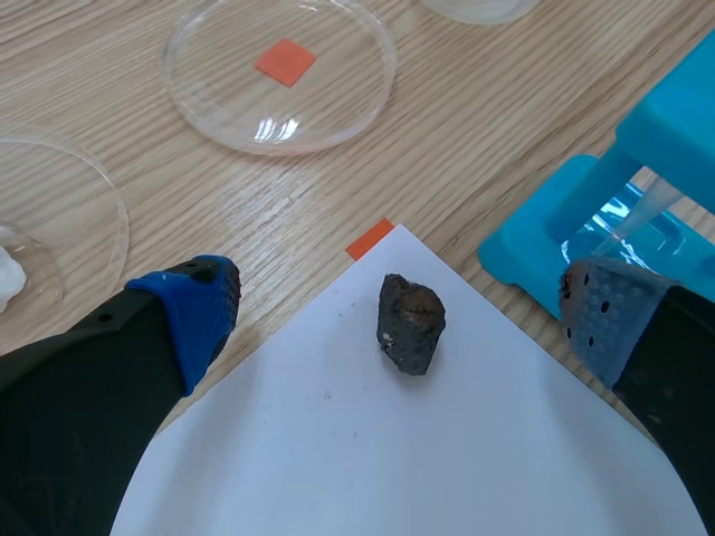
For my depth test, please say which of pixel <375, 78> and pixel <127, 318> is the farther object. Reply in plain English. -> That would be pixel <375, 78>.
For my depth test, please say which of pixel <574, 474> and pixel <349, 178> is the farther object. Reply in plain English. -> That would be pixel <349, 178>.
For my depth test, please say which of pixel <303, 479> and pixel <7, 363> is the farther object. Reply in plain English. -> That would be pixel <303, 479>.
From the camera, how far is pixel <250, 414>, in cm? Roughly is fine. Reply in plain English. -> Estimated at 12 centimeters.
